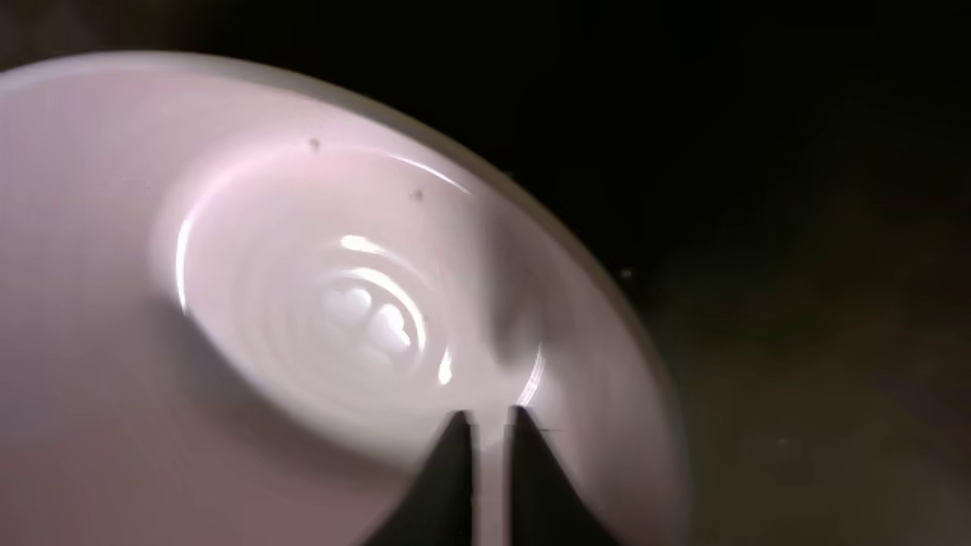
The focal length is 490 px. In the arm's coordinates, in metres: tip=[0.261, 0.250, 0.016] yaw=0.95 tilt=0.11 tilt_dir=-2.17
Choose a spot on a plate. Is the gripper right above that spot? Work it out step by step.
Plate: pixel (292, 282)
Going straight down, the gripper lands at: (492, 375)
Error right in the picture: about -0.047 m
Error up in the picture: about 0.021 m
Picture right, in the arm's axes = (cos(yaw), sin(yaw)) = (cos(0.95), sin(0.95)) = (0.582, 0.813)
Picture up, in the arm's axes = (-sin(yaw), cos(yaw)) = (-0.813, 0.582)
Move = error right * picture right + error up * picture up = -0.047 * (0.582, 0.813) + 0.021 * (-0.813, 0.582) = (-0.044, -0.026) m
New position = tip + move = (0.261, 0.250) + (-0.044, -0.026) = (0.217, 0.224) m
Distance to move = sqrt((-0.044)^2 + (-0.026)^2) = 0.051 m
Lined up (within 0.02 m)? 0.051 >= 0.02, so no
